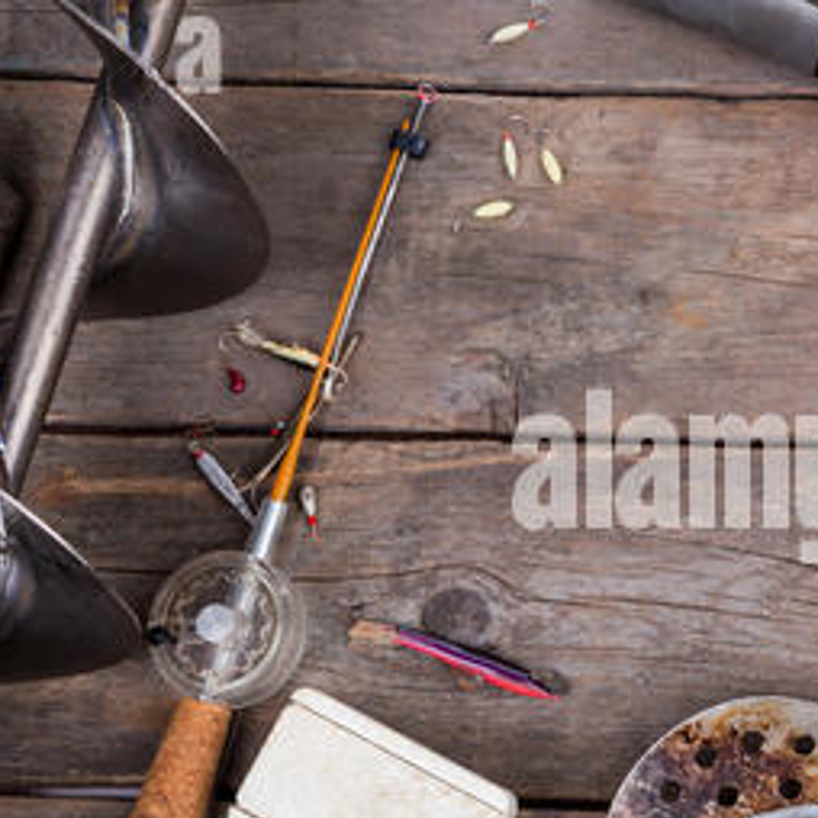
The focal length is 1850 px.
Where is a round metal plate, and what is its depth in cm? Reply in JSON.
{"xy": [745, 787], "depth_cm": 74.6}
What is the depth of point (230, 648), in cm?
75.6
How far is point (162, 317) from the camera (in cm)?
78.3
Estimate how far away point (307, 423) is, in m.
0.769
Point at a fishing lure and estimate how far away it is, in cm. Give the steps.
Position in the image: (455, 658)
Endpoints: (355, 623), (555, 694)
Size in pixels = sqrt((555 - 355)^2 + (694 - 623)^2) = 212 px
Actual size: about 8.6 cm
Distance from the camera = focal length * actual size / size in pixels = 1850 * 8.6 / 212 = 75.0 cm
